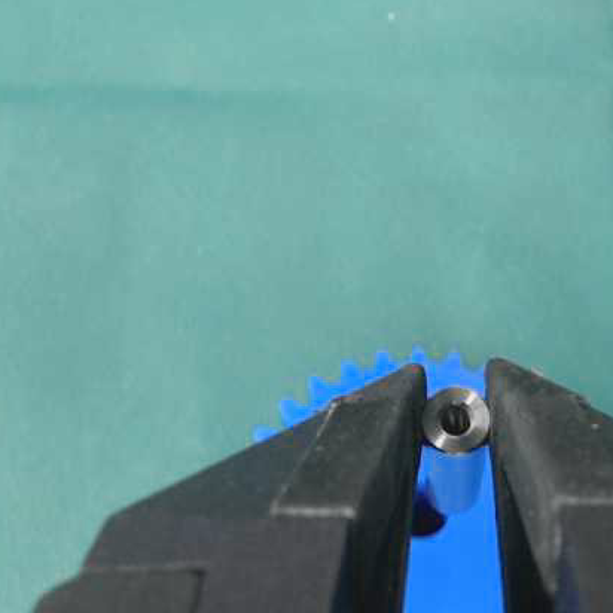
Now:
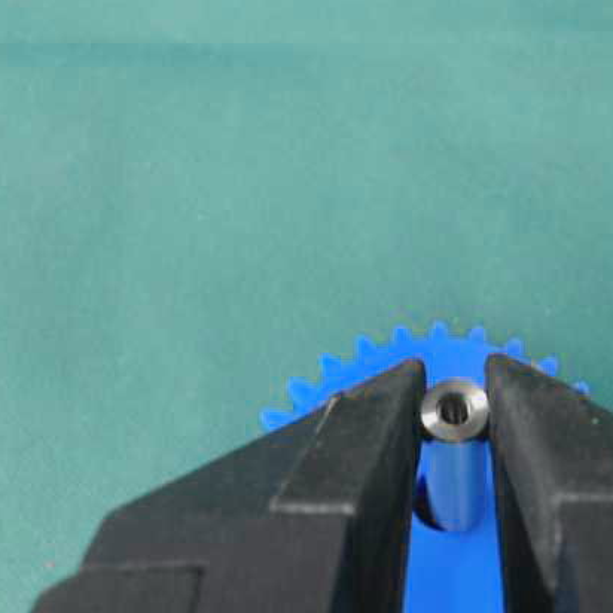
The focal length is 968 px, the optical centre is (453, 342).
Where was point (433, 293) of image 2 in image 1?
[415, 322]
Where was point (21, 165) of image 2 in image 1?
[33, 202]
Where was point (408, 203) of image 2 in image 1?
[392, 238]
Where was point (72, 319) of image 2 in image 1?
[80, 345]
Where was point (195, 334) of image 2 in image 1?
[194, 359]
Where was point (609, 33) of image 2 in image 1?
[580, 80]
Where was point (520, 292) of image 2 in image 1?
[495, 321]
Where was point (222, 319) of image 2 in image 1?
[219, 345]
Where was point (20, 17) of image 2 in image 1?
[32, 63]
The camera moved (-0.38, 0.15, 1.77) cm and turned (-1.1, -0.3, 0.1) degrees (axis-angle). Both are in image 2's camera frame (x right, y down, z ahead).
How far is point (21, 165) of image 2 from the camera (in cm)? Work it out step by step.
Match in image 1: (33, 202)
Lens distortion: small
Without the rotation = (33, 202) rotated by (1.1, 0.3, -0.1) degrees = (38, 184)
Shift in y = 184 - 165 = 19 px
Pixels from centre = 184 - 342 = -158 px
Depth = (focal length × move down - pixels from centre × move ahead) / shift = (968 × 0.15 - (-158) × 1.77) / 19 = (145.2 - (-279.66)) / 19 = 424.86 / 19 = 22.4 cm
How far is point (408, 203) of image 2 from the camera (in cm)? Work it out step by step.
Match in image 1: (392, 238)
Lens distortion: small
Without the rotation = (392, 238) rotated by (1.1, 0.3, -0.1) degrees = (397, 219)
Shift in y = 219 - 203 = 16 px
Pixels from centre = 219 - 342 = -123 px
Depth = (focal length × move down - pixels from centre × move ahead) / shift = (968 × 0.15 - (-123) × 1.77) / 16 = (145.2 - (-217.71)) / 16 = 362.91 / 16 = 22.7 cm
